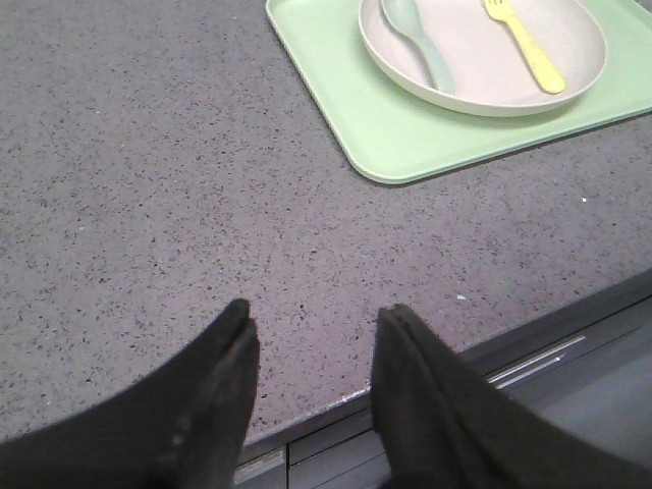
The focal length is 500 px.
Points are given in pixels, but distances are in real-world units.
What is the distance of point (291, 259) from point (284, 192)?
0.191 ft

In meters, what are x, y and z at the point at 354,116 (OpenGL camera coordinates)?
(0.023, 0.088, -0.417)

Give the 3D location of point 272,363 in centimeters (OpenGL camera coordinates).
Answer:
(-3.2, -8.3, -29.5)

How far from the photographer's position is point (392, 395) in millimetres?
107

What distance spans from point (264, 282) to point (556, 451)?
269mm

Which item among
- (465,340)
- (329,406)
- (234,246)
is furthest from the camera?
(234,246)

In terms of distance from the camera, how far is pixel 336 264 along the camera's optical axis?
0.34 meters

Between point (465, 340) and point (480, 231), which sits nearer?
point (465, 340)

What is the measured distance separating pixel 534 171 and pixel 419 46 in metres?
0.16

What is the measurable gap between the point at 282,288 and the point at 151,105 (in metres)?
0.20

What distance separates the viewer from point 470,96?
43.2 cm

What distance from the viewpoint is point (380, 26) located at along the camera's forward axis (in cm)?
47.3

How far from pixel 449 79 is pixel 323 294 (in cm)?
22.8

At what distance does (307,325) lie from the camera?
31.0cm

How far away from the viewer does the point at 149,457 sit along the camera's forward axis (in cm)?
6.1

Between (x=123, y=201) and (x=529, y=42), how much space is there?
1.266 feet

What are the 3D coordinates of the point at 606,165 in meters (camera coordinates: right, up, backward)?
(0.223, 0.045, -0.401)

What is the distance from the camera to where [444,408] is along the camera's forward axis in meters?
0.08

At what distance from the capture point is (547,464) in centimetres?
6.4

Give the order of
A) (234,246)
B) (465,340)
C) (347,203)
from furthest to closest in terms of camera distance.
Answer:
(347,203)
(234,246)
(465,340)

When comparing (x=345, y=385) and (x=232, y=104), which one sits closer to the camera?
(x=345, y=385)

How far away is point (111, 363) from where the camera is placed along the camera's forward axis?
290 mm
